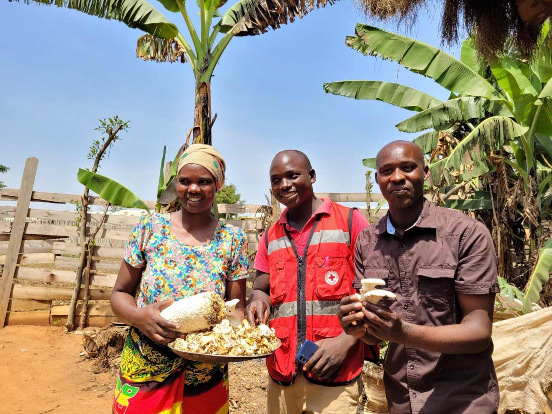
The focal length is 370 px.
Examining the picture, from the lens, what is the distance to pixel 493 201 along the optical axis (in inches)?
264

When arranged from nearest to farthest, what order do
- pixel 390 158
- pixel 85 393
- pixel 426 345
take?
pixel 426 345, pixel 390 158, pixel 85 393

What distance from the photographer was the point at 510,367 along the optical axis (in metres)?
2.95

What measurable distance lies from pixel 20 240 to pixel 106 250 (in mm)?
1681

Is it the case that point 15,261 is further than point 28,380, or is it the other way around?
point 15,261

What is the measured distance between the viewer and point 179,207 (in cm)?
518

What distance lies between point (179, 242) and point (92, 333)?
431 centimetres

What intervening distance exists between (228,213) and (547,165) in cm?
575

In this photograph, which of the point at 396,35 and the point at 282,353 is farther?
the point at 396,35

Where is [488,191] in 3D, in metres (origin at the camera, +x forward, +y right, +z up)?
(7.28, 4.14, 0.31)

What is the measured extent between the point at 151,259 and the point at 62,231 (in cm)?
586

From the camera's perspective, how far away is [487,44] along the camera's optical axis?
10.3ft

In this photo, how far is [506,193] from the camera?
6301 millimetres

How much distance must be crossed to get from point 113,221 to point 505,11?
621cm

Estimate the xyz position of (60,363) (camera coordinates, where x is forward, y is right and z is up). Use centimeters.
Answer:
(541, -311, -226)

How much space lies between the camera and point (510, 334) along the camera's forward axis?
297 cm

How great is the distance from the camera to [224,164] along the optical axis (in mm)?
2301

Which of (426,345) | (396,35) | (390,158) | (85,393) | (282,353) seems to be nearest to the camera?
(426,345)

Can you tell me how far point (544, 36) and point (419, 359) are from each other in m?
3.96

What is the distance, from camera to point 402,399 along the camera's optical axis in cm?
162

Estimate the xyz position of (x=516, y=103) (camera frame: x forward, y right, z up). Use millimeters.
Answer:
(5695, 3666, 1578)

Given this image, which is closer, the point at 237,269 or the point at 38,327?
the point at 237,269

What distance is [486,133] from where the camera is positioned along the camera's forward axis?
5.40 metres
